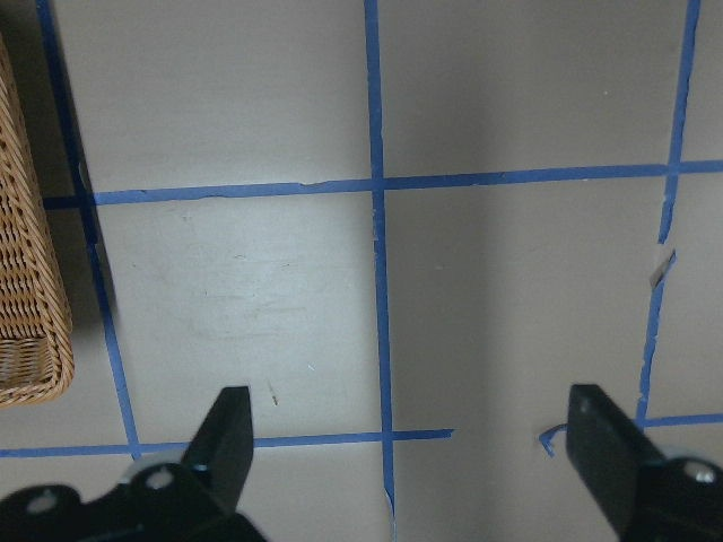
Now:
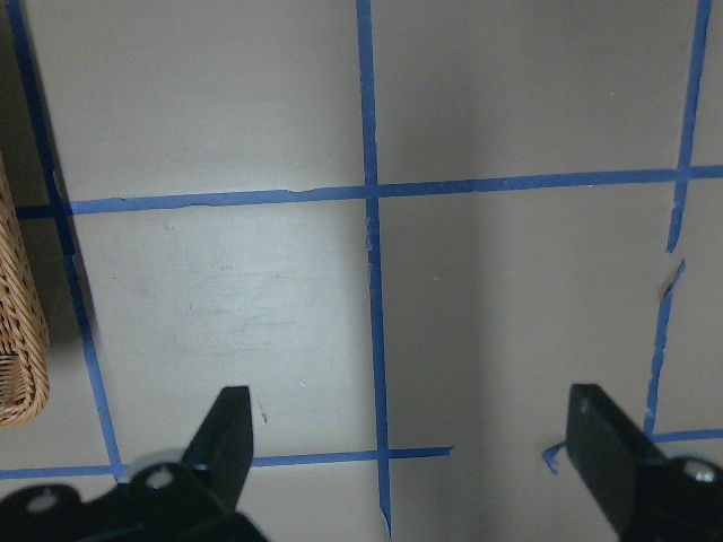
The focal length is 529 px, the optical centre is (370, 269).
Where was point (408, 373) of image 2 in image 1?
[411, 357]
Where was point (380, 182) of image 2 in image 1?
[385, 175]
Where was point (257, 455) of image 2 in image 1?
[266, 437]
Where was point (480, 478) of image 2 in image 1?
[480, 459]
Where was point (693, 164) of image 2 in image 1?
[683, 159]
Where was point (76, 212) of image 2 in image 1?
[99, 203]
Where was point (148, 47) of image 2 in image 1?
[169, 48]
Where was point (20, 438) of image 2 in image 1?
[44, 418]
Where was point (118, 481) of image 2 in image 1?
[135, 460]
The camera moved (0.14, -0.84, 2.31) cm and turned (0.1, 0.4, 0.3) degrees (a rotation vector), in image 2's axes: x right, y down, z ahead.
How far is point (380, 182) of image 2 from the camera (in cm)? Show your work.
Match in image 1: (385, 175)
Lens distortion: small
Corrected for the turn = (385, 175) rotated by (-0.1, -0.4, -0.3) degrees = (381, 176)
Parallax in y = 176 - 182 = -6 px, too small to triangulate
Estimated depth ≈ 39.6 cm
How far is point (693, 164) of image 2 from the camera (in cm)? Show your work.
Match in image 1: (683, 159)
Lens distortion: small
Corrected for the turn = (683, 159) rotated by (-0.1, -0.4, -0.3) degrees = (677, 159)
Parallax in x = 677 - 693 = -16 px
Pixels from centre = 677 - 370 = 307 px
Depth = (focal length * move right - pixels from centre * move ahead) / parallax = (529 * 0.14 - 307 * 2.31) / (-16) = (74.06 - 709.17) / (-16) = -635.11 / (-16) = 39.7 cm
